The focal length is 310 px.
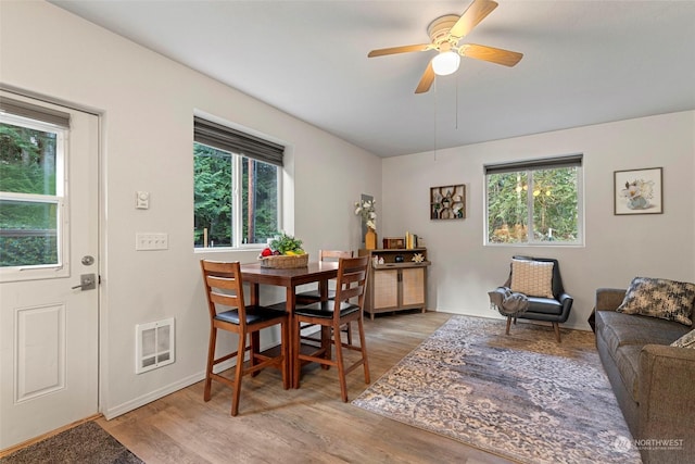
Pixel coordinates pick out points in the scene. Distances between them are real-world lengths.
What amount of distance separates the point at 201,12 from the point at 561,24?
2.15 metres

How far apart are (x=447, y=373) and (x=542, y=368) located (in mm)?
825

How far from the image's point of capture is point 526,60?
90.5 inches

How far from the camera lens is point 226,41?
2.06m

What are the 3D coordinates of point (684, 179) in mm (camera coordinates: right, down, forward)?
(3547, -548, 3266)

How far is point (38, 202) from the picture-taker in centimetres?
177

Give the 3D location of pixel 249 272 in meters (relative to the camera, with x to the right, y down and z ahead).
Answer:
(-0.71, 0.29, 2.26)

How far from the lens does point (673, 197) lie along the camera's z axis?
3312 millimetres

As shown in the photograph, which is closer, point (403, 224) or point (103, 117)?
point (103, 117)

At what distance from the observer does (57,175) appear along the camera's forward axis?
1839 millimetres

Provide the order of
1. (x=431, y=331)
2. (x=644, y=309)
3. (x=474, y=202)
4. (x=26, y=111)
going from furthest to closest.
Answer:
1. (x=474, y=202)
2. (x=431, y=331)
3. (x=644, y=309)
4. (x=26, y=111)

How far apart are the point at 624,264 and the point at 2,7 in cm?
549

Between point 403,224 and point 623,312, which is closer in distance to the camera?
point 623,312

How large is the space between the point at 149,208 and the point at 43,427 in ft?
4.51

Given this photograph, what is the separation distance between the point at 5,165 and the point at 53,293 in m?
0.74

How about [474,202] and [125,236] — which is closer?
[125,236]

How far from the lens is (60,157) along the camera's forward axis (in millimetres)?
1838

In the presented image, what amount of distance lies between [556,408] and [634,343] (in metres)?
0.62

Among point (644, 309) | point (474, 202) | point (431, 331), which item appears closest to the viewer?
point (644, 309)

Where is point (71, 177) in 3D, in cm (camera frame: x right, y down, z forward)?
(-166, -33, 186)

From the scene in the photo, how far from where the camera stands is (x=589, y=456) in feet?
5.19

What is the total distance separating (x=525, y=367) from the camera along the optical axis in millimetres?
2639

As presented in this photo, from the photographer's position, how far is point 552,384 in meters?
2.35
